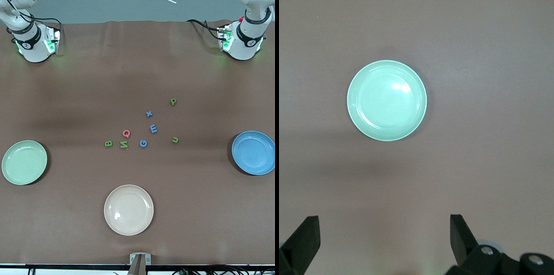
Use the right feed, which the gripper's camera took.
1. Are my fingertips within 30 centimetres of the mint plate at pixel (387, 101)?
nope
